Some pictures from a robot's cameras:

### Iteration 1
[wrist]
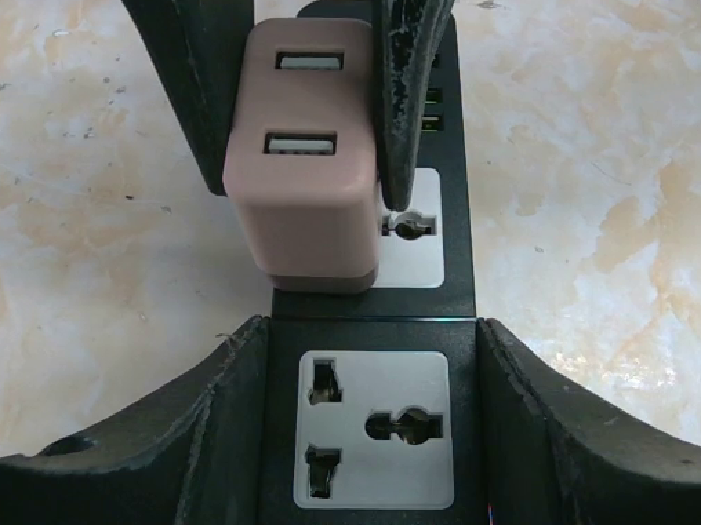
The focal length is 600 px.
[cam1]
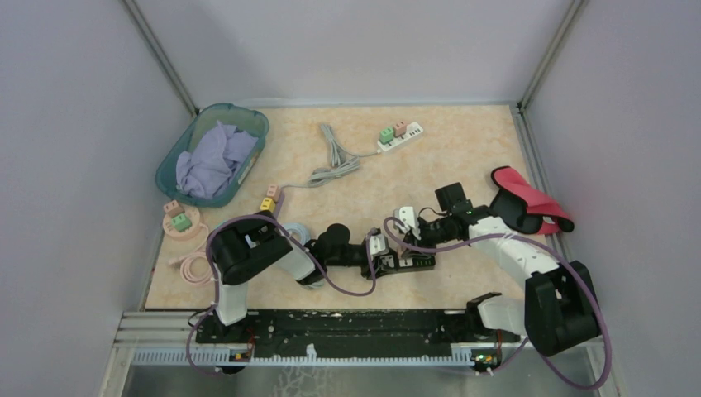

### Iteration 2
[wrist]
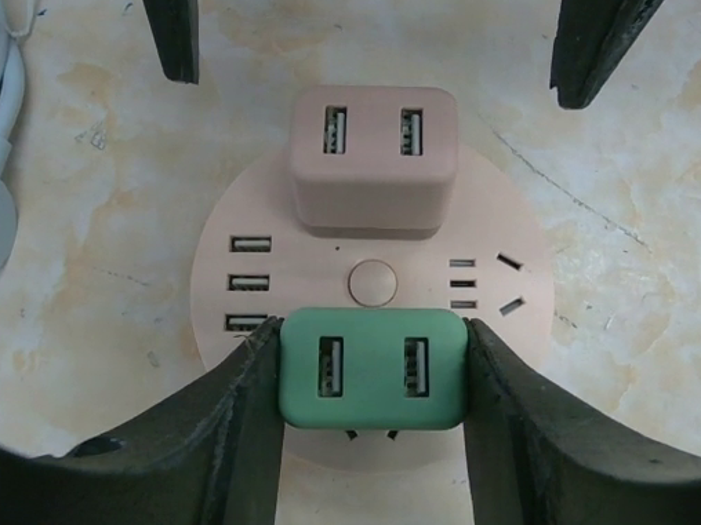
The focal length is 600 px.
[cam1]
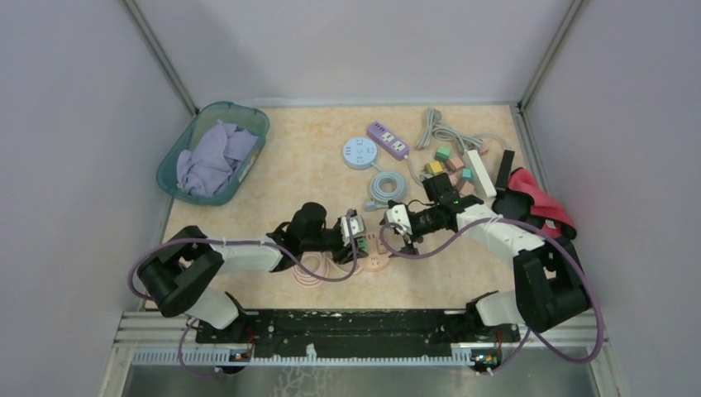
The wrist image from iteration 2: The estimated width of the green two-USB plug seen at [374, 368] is 25 millimeters.
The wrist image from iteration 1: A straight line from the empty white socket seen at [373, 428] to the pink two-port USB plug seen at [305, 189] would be 60 millimeters long.
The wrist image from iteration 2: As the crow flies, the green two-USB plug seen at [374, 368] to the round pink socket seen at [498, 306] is 64 millimeters.
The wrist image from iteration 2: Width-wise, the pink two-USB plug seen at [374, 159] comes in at 38 millimeters.
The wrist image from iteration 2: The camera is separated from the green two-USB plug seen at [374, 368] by 124 millimeters.
